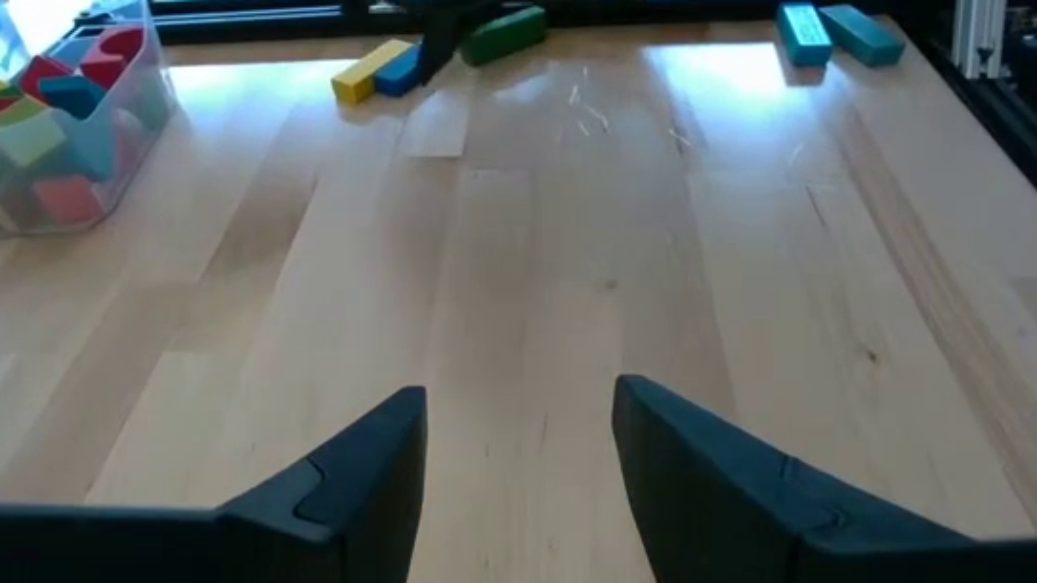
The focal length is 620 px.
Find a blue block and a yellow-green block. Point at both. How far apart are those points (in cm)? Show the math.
Blue block: pixel (804, 35), depth ≈ 45.0 cm
Yellow-green block: pixel (27, 134), depth ≈ 35.3 cm
Difference in the image plane ≈ 51.6 cm
Depth difference = 45.0 - 35.3 = 9.7 cm
Total distance = sqrt(difference in the image plane^2 + depth difference^2) = sqrt(51.6^2 + 9.7^2) = 52.5 cm
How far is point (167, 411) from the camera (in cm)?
29.9
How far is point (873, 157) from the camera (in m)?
0.37
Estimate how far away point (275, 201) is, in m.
0.40
